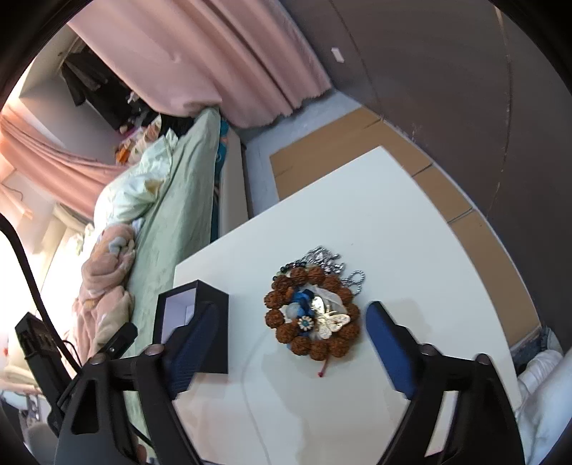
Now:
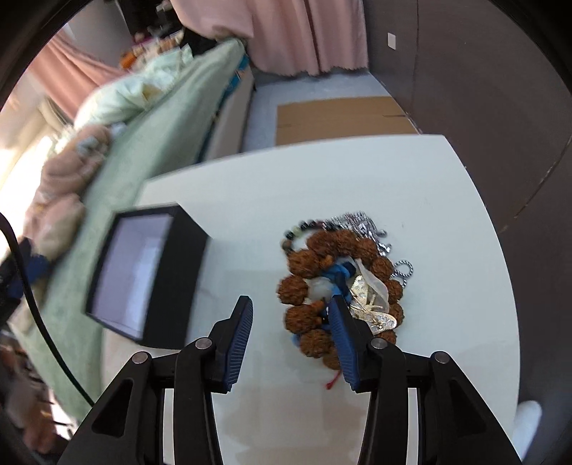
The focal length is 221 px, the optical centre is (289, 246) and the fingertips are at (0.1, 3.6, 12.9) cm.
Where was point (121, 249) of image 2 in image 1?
[169, 320]
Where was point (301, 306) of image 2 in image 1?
[283, 325]
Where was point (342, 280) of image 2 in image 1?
[305, 302]
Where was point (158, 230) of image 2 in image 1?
[192, 299]
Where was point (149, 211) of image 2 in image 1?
[182, 287]
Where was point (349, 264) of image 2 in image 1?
[307, 290]
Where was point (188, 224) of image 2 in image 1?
[208, 290]
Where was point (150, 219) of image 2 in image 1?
[183, 292]
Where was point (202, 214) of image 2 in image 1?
[220, 280]
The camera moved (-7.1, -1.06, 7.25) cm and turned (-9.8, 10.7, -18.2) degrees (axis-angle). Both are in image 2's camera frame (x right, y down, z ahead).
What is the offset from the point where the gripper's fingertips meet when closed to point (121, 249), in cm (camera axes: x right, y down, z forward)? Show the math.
Same point in image 1: (169, 320)
Lens distortion: too large to triangulate
Estimated depth ≈ 19.5 cm
Right of the camera ≈ -18.8 cm
Down from the camera ≈ 0.4 cm
Offset = (right, down, depth) - fingertips = (-18.8, 0.4, 19.5) - (0.1, 3.6, 12.9) = (-18.9, -3.2, 6.6) cm
Is that point where the fingertips would close? no
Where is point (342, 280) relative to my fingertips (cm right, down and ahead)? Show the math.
Same point in image 1: (305, 302)
Lens distortion: small
Without the rotation = (305, 302) rotated by (9.8, -10.7, 18.2) degrees = (252, 260)
Parallax in x = 252 - 342 = -90 px
Pixels from centre = 252 - 289 = -37 px
Depth = (focal length × move right - pixels from centre × move ahead) / parallax = (221 × (-7.1) - (-37) × 7.25) / (-90) = (-1569.1 - (-268.25)) / (-90) = -1300.85 / (-90) = 14.5 cm
Right of the camera ≈ 3.6 cm
Down from the camera ≈ 2.3 cm
Offset = (right, down, depth) - fingertips = (3.6, 2.3, 14.5) - (0.1, 3.6, 12.9) = (3.5, -1.3, 1.6) cm
Is that point where the fingertips would close? no
